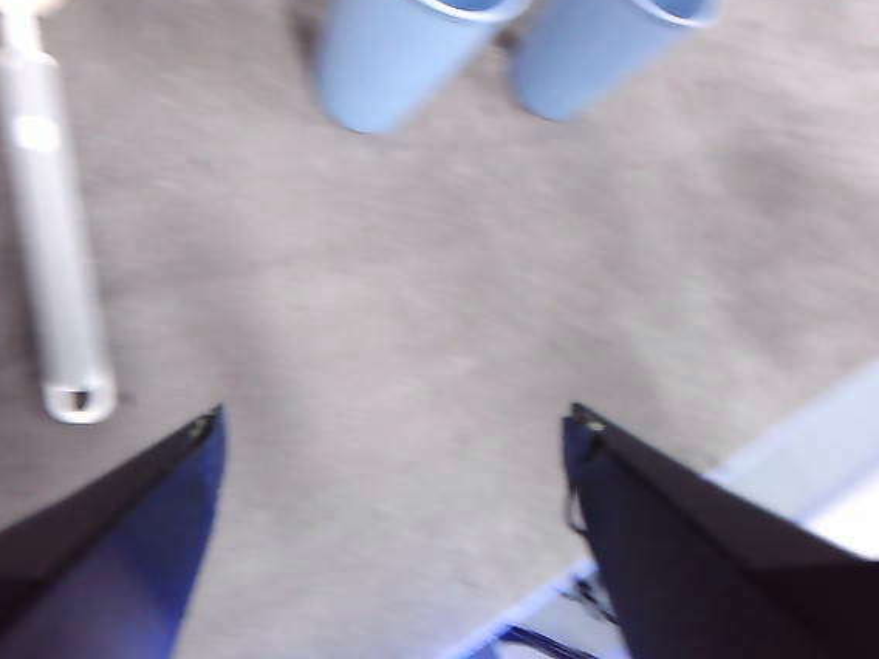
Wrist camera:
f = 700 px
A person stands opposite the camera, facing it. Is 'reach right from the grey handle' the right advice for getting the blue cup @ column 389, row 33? no
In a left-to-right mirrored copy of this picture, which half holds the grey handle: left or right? right
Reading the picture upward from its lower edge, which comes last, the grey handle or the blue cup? the blue cup
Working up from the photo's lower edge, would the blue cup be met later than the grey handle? yes
